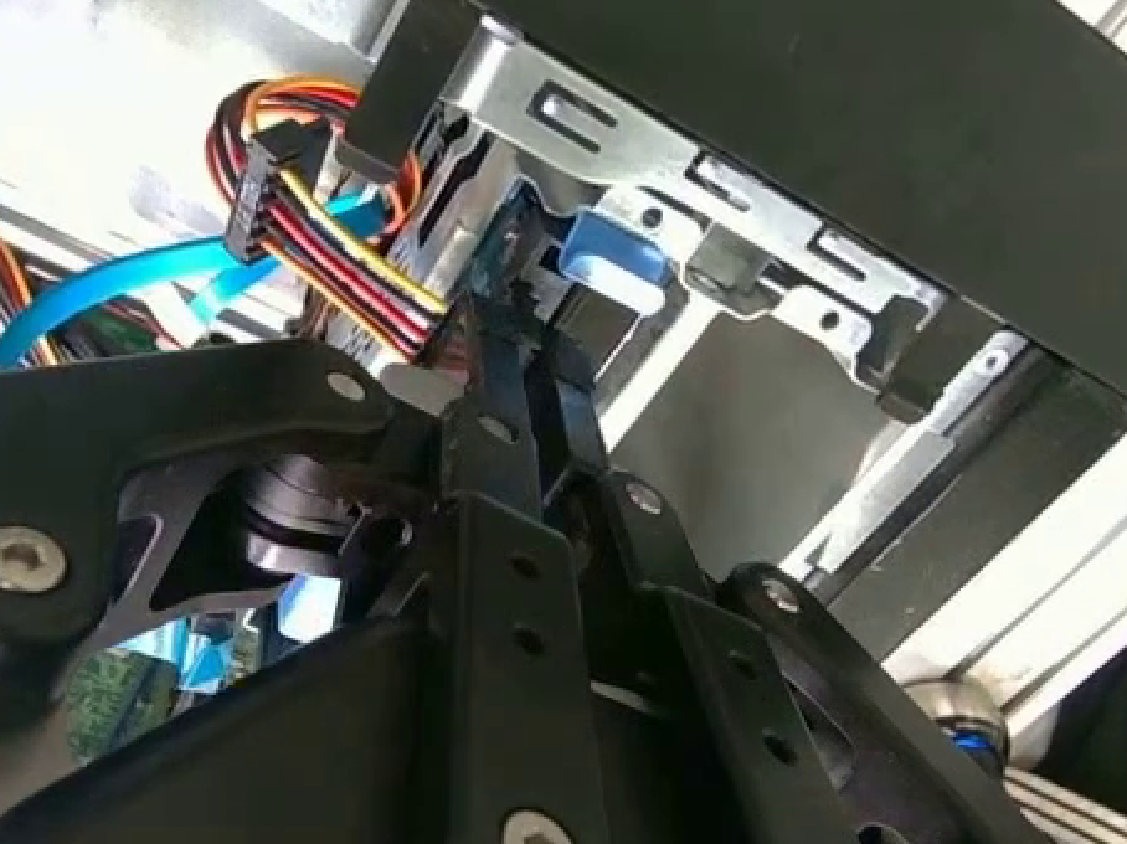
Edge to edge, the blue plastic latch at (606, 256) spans 0.010 meters.
